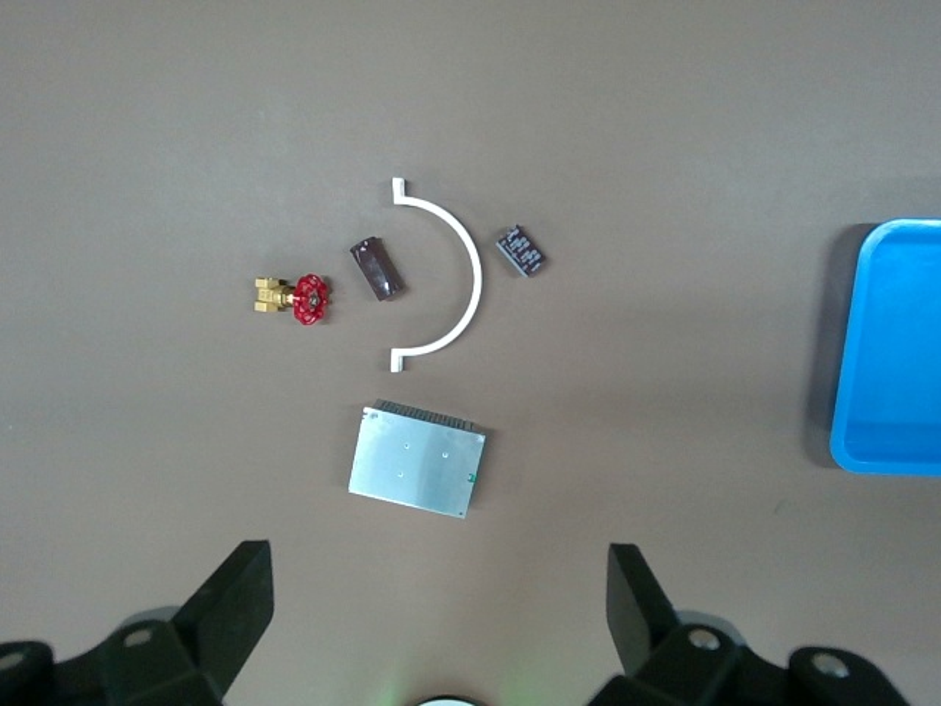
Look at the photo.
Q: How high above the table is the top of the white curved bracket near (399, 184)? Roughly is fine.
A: 1 inch
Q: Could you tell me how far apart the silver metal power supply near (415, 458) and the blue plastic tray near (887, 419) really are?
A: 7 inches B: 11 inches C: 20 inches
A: C
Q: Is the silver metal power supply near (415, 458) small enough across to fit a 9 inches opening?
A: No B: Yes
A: B
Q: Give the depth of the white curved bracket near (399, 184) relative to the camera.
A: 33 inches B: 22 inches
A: B
